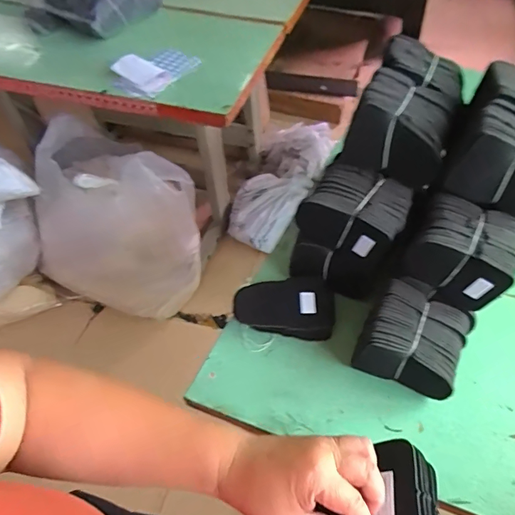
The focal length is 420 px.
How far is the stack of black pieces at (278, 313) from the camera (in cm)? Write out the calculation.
Edge pixels: (232, 309), (335, 309)
Actual span ≈ 17.1 cm
Span in the image = 335 - 232 = 103 px
Distance = focal length * actual span / span in the image = 420 * 17.1 / 103 = 69.7 cm
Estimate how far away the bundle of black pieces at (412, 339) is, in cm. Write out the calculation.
Edge pixels: (367, 317), (461, 354)
Actual span ≈ 15.5 cm
Span in the image = sqrt((461 - 367)^2 + (354 - 317)^2) = 101 px
Distance = focal length * actual span / span in the image = 420 * 15.5 / 101 = 64.5 cm
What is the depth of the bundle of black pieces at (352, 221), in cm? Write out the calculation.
Edge pixels: (380, 174), (336, 292)
Actual span ≈ 20.7 cm
Span in the image = sqrt((380 - 336)^2 + (292 - 174)^2) = 126 px
Distance = focal length * actual span / span in the image = 420 * 20.7 / 126 = 69.0 cm
